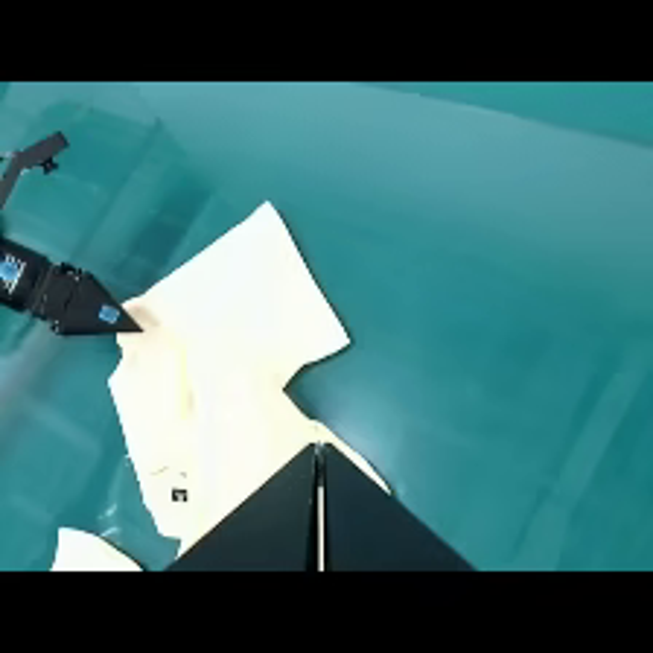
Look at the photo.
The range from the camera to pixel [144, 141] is 0.799m.
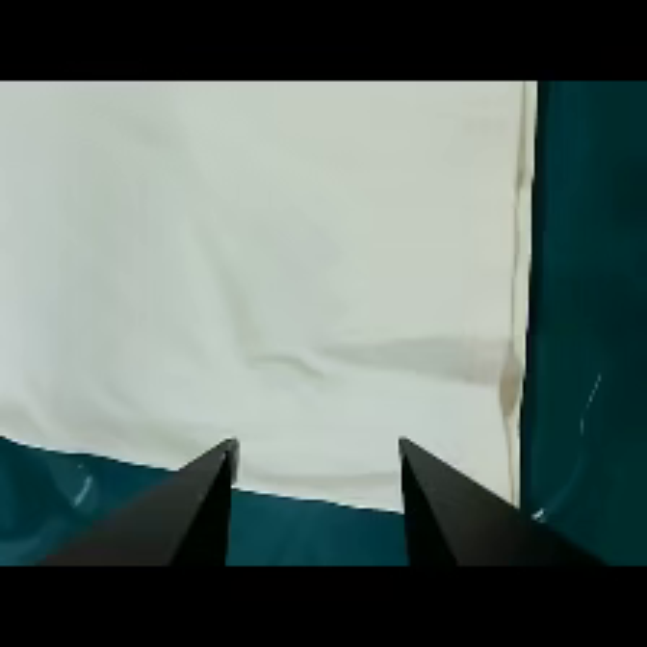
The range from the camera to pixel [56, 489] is 0.444m.
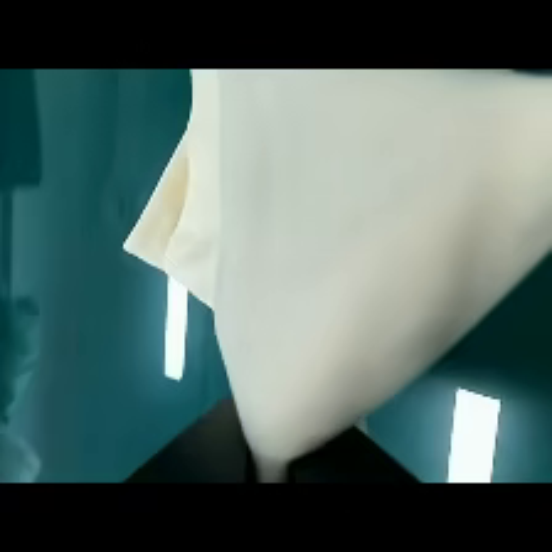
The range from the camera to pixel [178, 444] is 0.121m.
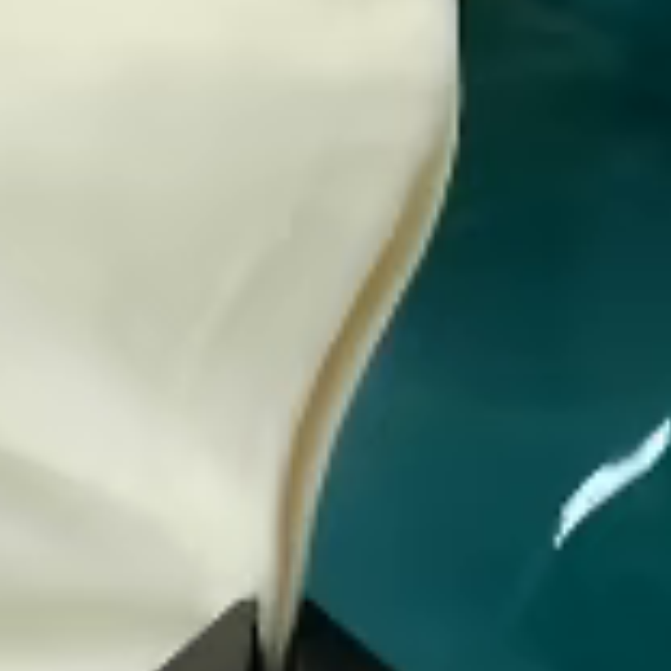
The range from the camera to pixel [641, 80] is 0.241m.
